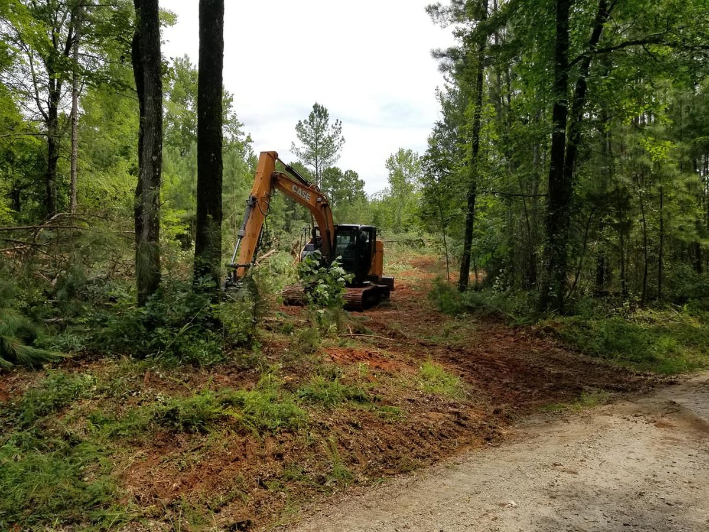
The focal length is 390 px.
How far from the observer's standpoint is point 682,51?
802cm

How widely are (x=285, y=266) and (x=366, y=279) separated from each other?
139 inches

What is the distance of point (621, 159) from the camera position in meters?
10.5

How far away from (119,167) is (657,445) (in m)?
18.0

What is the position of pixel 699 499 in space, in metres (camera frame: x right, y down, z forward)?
(2.52, 1.70, 2.86)

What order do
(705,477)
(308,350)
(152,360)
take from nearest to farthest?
(705,477), (152,360), (308,350)

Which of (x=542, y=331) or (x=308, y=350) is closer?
(x=308, y=350)

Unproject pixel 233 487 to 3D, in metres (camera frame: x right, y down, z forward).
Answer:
(-0.92, 1.69, 3.00)

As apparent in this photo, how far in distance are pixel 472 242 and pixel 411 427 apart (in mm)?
11101

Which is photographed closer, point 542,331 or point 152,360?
point 152,360

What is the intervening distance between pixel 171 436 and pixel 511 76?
1365 cm

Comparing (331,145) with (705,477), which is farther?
(331,145)

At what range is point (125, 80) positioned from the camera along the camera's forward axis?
1083 cm

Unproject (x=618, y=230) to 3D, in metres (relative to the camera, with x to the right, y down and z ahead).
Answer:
(7.10, -0.94, 10.54)

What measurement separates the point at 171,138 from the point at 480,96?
2481cm

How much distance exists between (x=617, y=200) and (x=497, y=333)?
4.75m

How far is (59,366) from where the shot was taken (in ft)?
14.2

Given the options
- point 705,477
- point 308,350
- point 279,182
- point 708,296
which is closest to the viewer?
point 705,477

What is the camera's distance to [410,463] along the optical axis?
11.7 feet

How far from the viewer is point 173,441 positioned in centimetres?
338

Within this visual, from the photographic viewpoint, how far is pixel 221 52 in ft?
18.4

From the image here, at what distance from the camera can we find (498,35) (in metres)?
13.9

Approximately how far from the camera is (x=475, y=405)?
496cm
